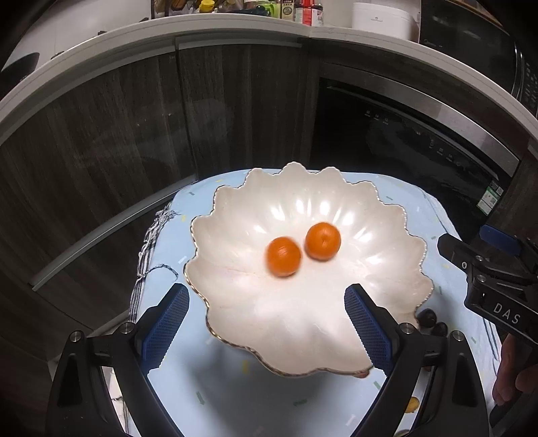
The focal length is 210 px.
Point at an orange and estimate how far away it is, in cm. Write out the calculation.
Position in the image: (322, 241)
Endpoints: (317, 259), (329, 223)
Size in pixels = √((329 − 317)² + (259 − 223)²) = 38 px
Actual size ≈ 4.9 cm
Depth = focal length × actual size ÷ size in pixels = 210 × 4.9 ÷ 38 = 27.1 cm
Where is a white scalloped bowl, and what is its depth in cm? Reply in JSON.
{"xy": [294, 322], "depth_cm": 21.0}
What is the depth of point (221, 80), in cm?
36.3
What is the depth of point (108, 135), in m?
0.276
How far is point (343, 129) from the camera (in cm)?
52.8
